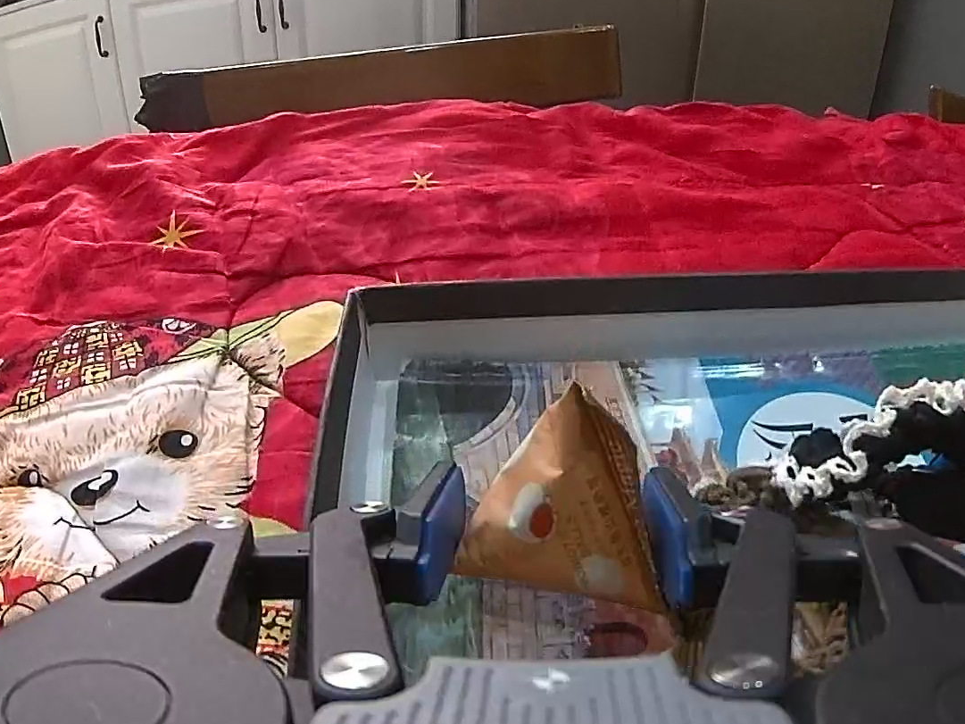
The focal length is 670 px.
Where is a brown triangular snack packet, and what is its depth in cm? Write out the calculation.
Pixel: (558, 523)
Edges: (558, 591), (595, 400)
Apparent size = √((595 − 558)² + (591 − 400)²) = 195 px
Actual size ≈ 4.1 cm
Distance from the camera = focal length × actual size ÷ apparent size = 670 × 4.1 ÷ 195 = 14.1 cm
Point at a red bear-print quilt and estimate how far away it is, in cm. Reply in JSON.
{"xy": [92, 358], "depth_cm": 22.5}
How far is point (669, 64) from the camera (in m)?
1.236
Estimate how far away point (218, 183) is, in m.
0.336
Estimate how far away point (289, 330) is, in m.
0.248
